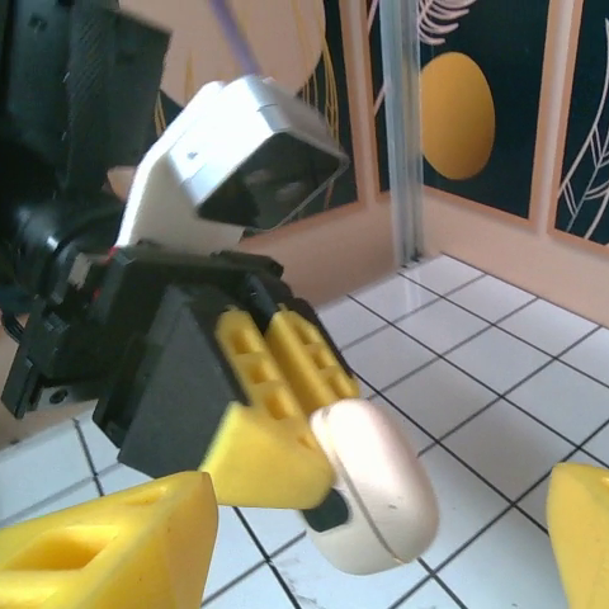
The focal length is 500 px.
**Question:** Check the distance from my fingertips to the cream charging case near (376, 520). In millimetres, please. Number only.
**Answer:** 55

